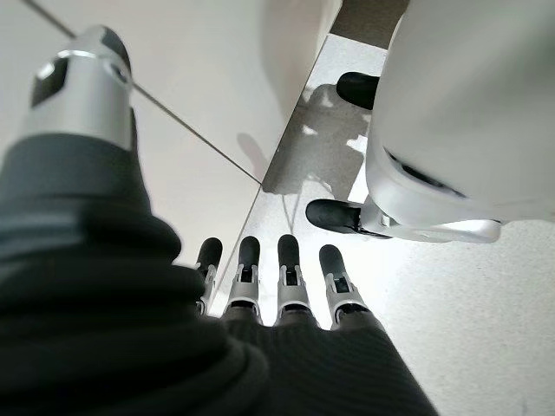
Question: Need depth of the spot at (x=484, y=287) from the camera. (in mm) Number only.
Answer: 503

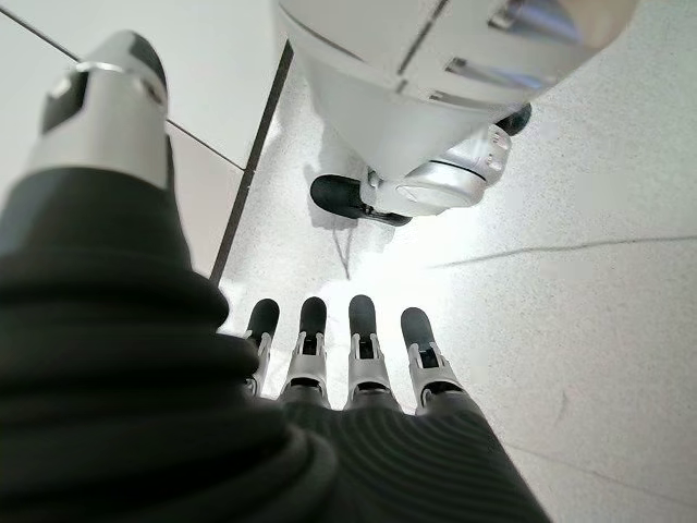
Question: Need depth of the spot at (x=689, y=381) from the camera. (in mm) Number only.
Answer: 527

